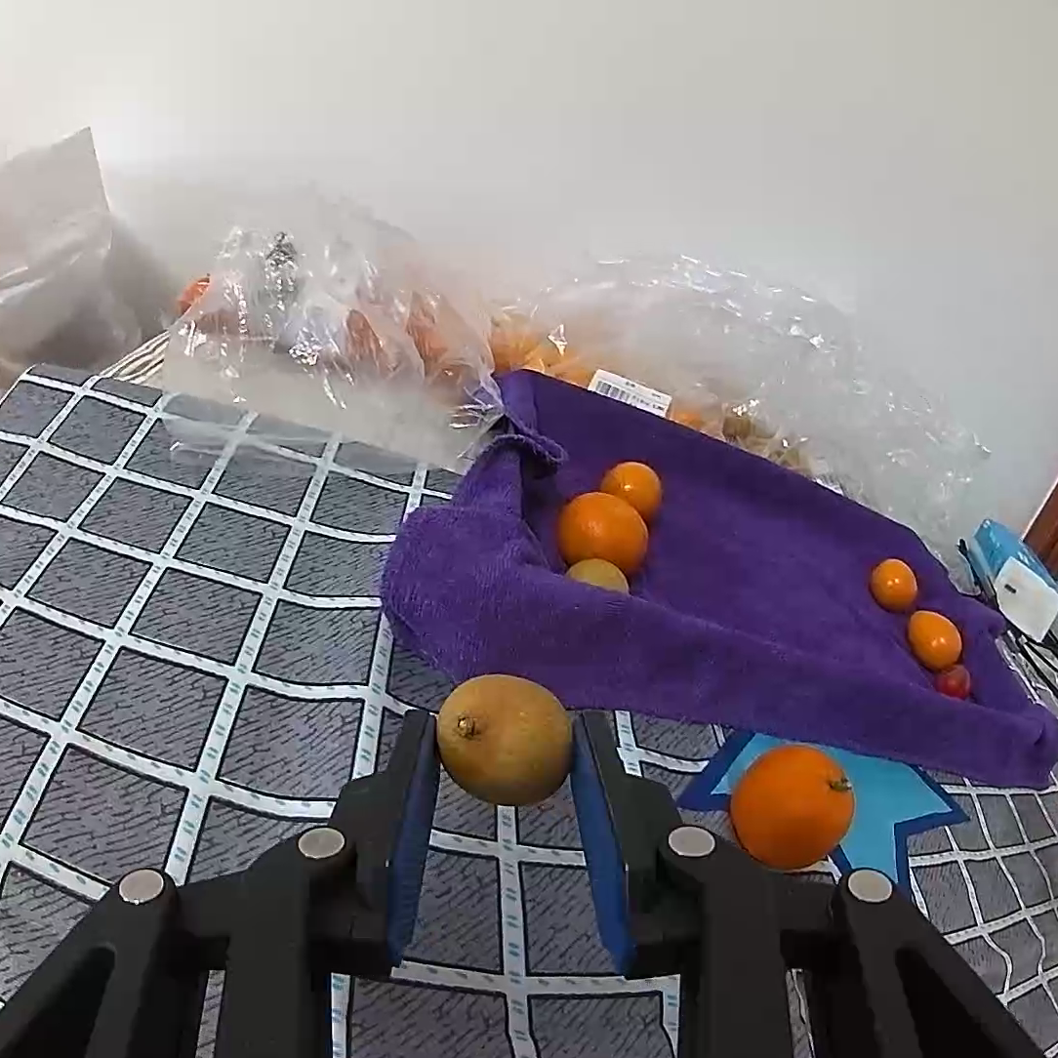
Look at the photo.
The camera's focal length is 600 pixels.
1. How wide is the yellow-green fruit @ (504, 737) from the gripper's point of view? Tell me briefly.
roughly 1.0 inches
2. Is it the purple towel @ (758, 552) or the yellow-green fruit @ (504, 737) that's farther from the camera? Tell me briefly.
The purple towel sits farther back.
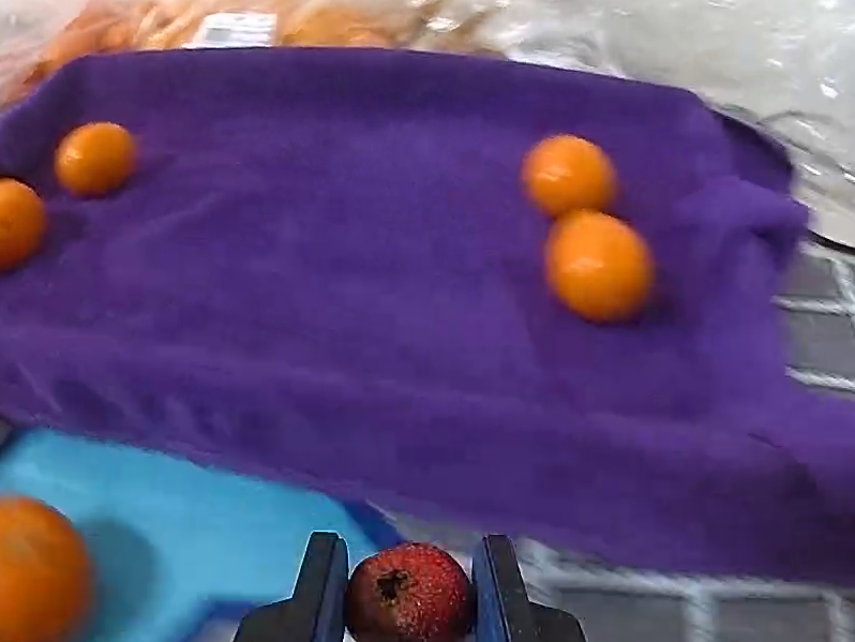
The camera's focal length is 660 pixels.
3. How wide is the egg-shaped orange fruit @ (601, 269) from the gripper's point of view? Tell me briefly.
roughly 1.4 inches
4. Is it the dark red fruit @ (410, 597) or the purple towel @ (310, 293) that's farther from the camera? Tell me briefly.
The purple towel sits farther back.
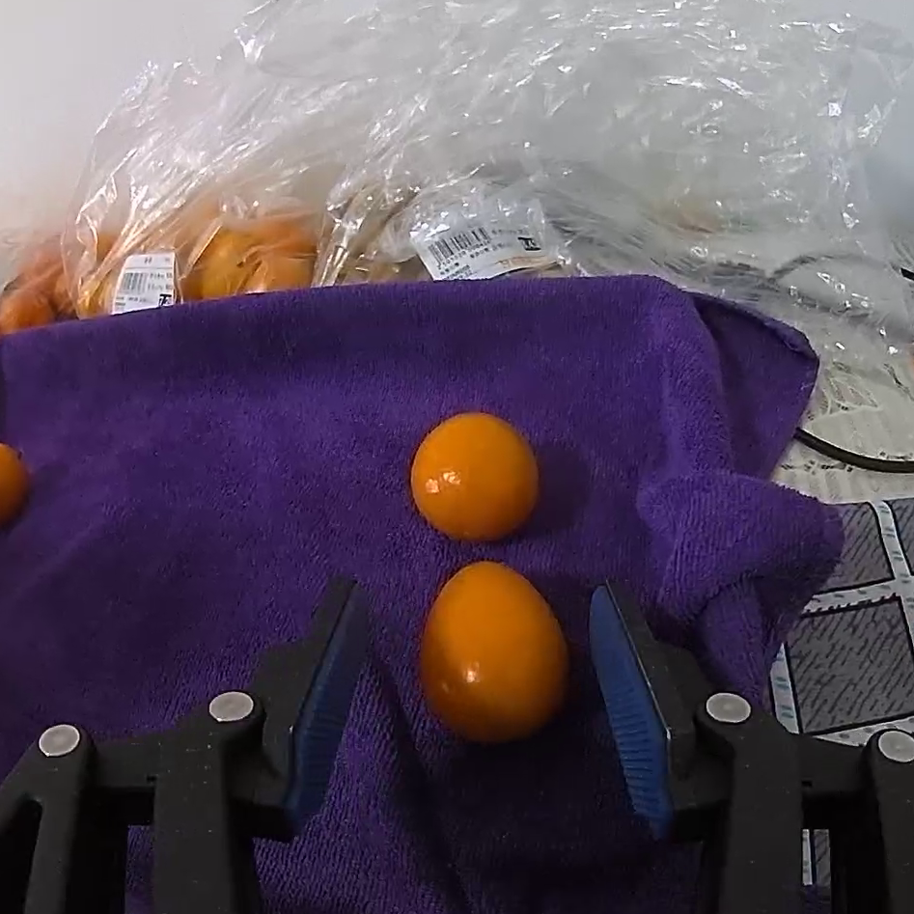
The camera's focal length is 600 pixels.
5. Is it the purple cloth @ (217, 458) or the egg-shaped orange fruit @ (491, 654) that's farther from the camera? Tell me briefly.
The purple cloth sits farther back.
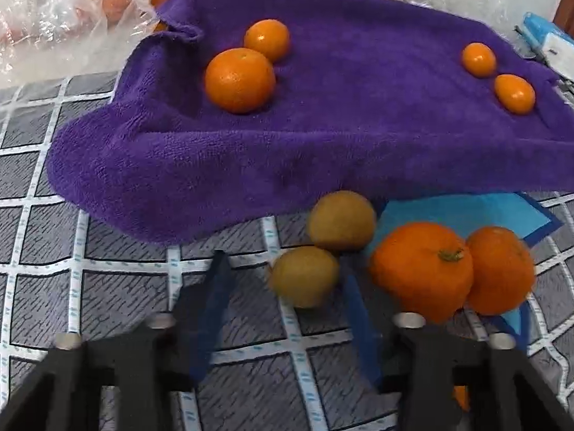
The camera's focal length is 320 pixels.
6. Is it the purple towel @ (374, 109) or the yellow-green round fruit @ (305, 273) that's farther from the camera? Tell me briefly.
The purple towel sits farther back.
